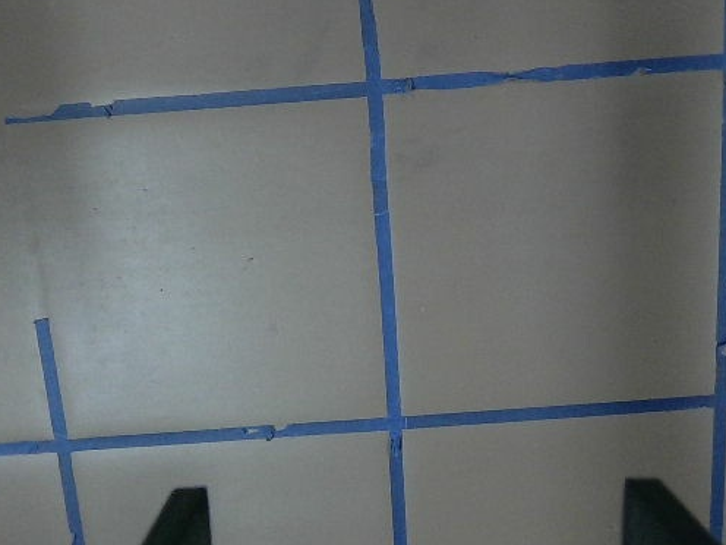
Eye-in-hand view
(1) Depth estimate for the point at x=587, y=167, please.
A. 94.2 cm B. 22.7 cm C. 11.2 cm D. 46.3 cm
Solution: D
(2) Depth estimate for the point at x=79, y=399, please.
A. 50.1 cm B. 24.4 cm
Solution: A
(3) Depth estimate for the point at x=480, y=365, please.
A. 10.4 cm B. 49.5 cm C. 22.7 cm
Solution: B
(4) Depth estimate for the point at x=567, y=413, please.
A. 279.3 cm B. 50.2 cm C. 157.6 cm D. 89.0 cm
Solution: B
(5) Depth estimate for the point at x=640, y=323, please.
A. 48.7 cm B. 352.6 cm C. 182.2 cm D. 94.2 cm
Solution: A
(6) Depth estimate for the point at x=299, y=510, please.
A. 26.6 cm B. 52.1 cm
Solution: B
